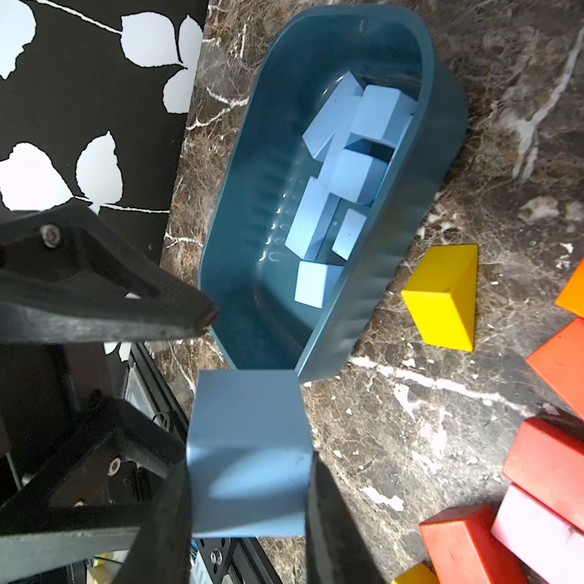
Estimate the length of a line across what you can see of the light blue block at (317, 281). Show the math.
True size ~ 3.0 cm
Edge pixels: (314, 306), (321, 263)
Apparent size = sqrt((321 - 314)**2 + (306 - 263)**2) = 44 px
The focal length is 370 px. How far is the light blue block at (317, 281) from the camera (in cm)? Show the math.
Depth = focal length * true size / apparent size = 370 * 3.0 / 44 = 25.2 cm
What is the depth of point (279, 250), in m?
0.355
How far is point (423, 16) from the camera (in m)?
0.252
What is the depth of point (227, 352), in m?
0.303
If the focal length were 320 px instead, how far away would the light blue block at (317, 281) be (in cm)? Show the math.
Depth = focal length * true size / apparent size = 320 * 3.0 / 44 = 21.8 cm
